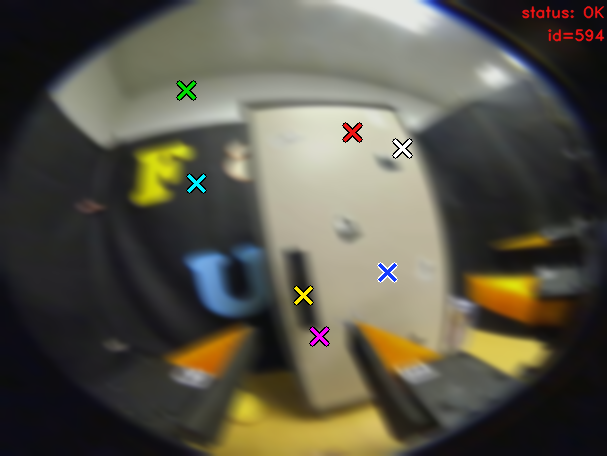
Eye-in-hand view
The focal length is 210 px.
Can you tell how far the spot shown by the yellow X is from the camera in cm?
Roughly 32.3 centimeters.
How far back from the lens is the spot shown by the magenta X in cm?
Roughly 32.2 centimeters.
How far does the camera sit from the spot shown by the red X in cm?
Roughly 38.4 centimeters.
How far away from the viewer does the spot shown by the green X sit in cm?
Roughly 88.2 centimeters.
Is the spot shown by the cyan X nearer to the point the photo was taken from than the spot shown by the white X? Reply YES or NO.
NO.
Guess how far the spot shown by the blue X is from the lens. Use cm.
Roughly 35.0 centimeters.
